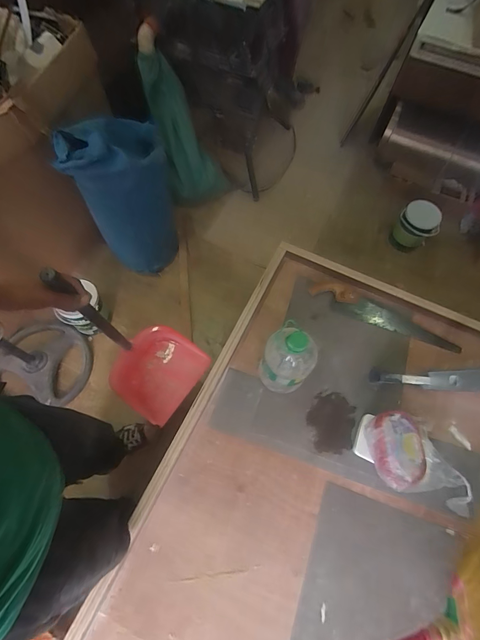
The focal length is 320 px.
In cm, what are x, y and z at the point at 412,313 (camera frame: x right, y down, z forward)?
(65.1, -2.4, 122.1)

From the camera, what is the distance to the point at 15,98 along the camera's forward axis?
0.963 meters

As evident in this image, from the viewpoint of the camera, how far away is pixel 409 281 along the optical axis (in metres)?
1.811

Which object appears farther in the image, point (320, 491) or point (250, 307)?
point (250, 307)

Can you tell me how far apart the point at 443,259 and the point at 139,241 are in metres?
1.636

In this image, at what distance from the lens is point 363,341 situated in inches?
45.87

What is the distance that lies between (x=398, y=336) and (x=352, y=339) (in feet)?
0.575

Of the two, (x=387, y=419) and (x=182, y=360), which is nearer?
(x=387, y=419)

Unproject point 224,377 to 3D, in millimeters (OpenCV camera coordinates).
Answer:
(-50, 190, 1078)

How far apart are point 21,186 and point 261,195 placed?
132.8 centimetres

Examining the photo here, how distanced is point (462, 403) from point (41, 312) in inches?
67.44

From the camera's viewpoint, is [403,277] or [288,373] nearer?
[288,373]

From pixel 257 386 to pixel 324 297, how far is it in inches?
16.87

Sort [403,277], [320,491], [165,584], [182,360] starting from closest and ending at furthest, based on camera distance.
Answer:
[165,584], [320,491], [182,360], [403,277]

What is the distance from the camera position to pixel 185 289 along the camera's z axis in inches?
65.46

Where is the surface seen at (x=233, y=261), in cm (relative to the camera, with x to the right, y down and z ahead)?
(-3.6, -30.5, 168.2)

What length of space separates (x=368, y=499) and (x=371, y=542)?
105 millimetres

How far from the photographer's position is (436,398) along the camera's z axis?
42.31 inches

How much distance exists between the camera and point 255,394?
1.061m

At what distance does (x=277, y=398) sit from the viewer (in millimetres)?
1069

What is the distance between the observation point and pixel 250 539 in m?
0.895

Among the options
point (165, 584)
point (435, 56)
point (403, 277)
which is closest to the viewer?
point (165, 584)

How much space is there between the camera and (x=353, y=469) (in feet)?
3.219
